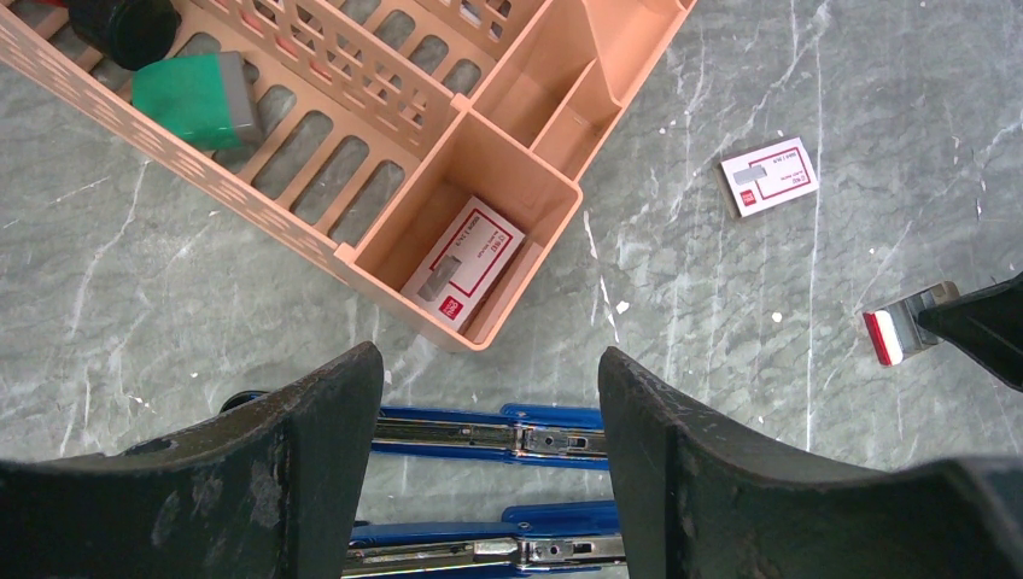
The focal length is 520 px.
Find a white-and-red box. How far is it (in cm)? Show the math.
Location: (460, 270)
Edges: (436, 244), (492, 284)
Apparent span = √((492 - 436)² + (284 - 244)²) = 69 px
Real span ≈ 3.7 cm
Depth = focal length · real span / apparent span = 520 · 3.7 / 69 = 27.9 cm
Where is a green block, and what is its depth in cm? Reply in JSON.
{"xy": [190, 89], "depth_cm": 25.2}
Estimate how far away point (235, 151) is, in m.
0.276
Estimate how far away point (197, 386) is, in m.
0.261
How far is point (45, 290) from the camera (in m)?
0.250
